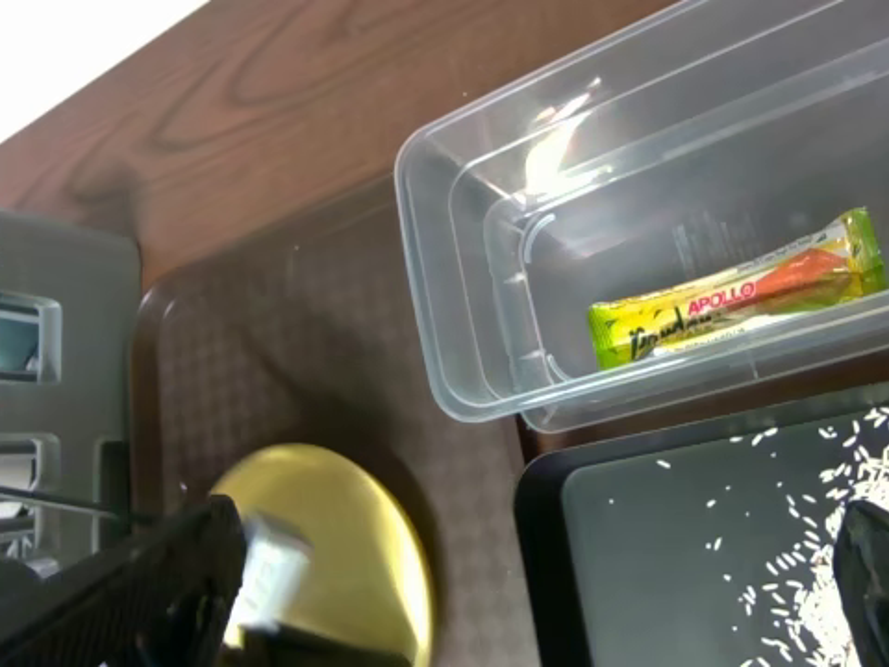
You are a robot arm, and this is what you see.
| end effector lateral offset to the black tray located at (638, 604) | 2.0 in to the right |
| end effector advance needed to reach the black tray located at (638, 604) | 5.5 in |
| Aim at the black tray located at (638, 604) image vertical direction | down |
